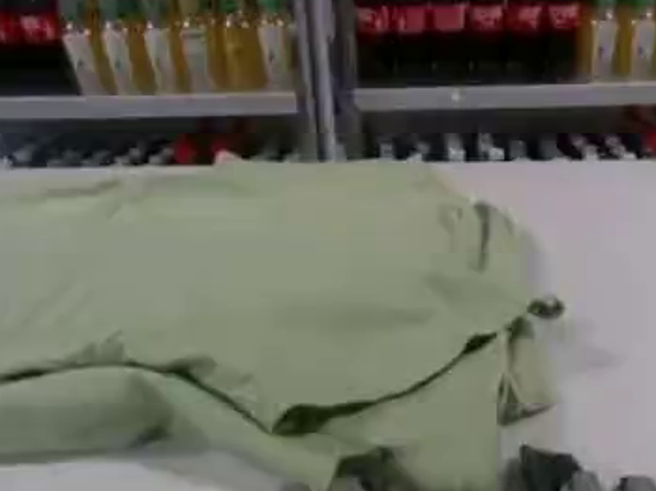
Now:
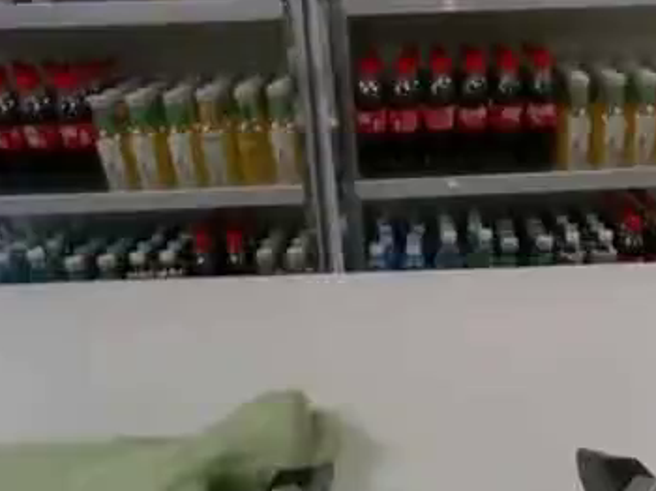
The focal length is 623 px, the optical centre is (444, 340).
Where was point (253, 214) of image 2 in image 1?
[244, 128]
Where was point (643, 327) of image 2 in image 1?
out of view
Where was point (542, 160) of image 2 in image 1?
[563, 70]
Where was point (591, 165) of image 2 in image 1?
[616, 78]
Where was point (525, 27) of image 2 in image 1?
out of view
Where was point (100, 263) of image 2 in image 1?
hidden
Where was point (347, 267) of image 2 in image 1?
hidden
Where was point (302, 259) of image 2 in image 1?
hidden
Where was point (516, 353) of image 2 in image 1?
[547, 247]
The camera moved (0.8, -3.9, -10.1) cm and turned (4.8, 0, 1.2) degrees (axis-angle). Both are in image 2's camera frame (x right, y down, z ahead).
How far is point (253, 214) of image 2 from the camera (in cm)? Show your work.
Same point in image 1: (244, 128)
Lens distortion: small
Corrected for the turn = (244, 128) rotated by (-4.8, 0, -1.2) degrees = (245, 189)
Disparity in y = 189 − 214 = -25 px
Pixels from centre = 189 − 340 = -151 px
Depth = (focal length × move down − pixels from centre × move ahead) / disparity = (623 × (-3.9) − (-151) × (-10.1)) / (-25) = (-2429.7 − 1525.1) / (-25) = -3954.8 / (-25) = 158.2 cm
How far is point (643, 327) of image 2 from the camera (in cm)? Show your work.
Same point in image 1: out of view, so can't triangulate
Depth ≈ 55.1 cm
